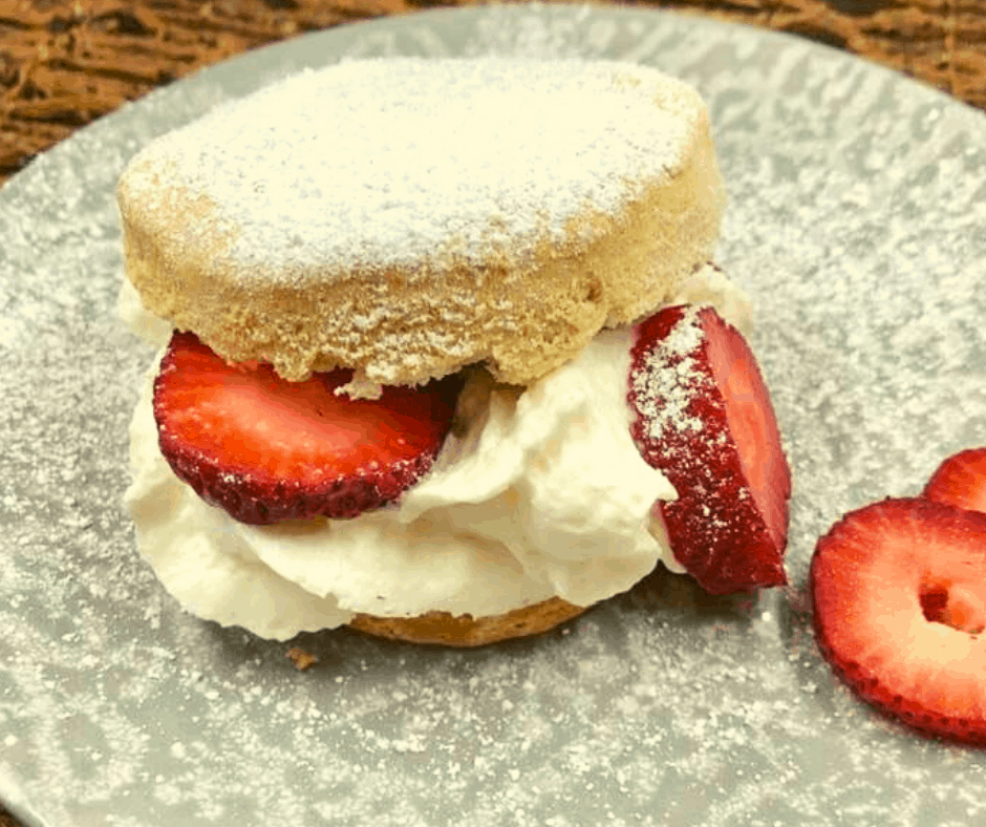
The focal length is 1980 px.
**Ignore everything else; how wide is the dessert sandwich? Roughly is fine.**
Approximately 0.07m.

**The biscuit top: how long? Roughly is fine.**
Approximately 0.07m.

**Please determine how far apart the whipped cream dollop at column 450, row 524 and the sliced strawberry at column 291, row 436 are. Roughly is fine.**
Approximately 0.02m.

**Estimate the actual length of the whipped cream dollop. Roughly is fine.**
Approximately 0.07m.

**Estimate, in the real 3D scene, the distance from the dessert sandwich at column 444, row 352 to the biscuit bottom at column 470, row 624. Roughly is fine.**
Approximately 0.04m.

